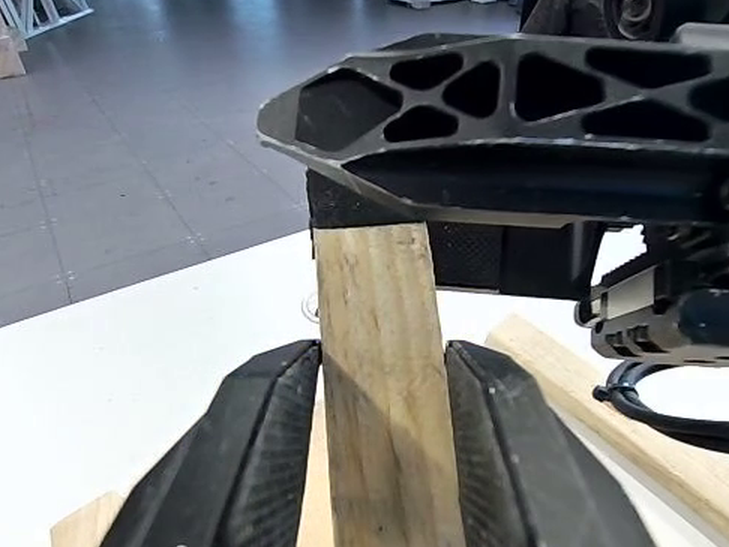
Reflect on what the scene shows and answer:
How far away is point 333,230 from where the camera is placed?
102 mm

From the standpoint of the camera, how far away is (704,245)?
83 millimetres

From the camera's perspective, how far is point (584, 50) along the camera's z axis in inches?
3.26

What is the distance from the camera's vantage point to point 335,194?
10.4 centimetres

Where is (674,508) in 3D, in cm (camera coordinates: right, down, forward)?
(19.3, 14.6, 25.6)

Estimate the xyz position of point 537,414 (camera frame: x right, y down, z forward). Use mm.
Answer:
(26, 21, 65)

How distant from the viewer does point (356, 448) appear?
8.9cm

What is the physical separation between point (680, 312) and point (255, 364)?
0.264ft

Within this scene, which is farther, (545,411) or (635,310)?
(635,310)

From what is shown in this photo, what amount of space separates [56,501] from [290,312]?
0.217 metres

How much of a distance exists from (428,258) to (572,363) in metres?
0.283

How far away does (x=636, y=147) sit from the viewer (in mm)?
74

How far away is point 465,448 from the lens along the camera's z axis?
0.076 meters

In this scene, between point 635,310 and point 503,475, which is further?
point 635,310

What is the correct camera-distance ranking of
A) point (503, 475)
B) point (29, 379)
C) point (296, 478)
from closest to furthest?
point (503, 475), point (296, 478), point (29, 379)

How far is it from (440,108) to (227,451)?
0.231 feet

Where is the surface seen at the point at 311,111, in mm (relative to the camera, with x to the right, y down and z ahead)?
(-11, -35, 106)

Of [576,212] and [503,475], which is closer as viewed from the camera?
[503,475]

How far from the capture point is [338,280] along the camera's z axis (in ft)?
0.329

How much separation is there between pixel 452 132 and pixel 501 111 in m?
0.010

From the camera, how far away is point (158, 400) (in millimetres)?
344

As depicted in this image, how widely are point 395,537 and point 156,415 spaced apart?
0.986 ft

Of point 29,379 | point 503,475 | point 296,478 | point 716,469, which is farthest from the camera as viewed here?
point 29,379
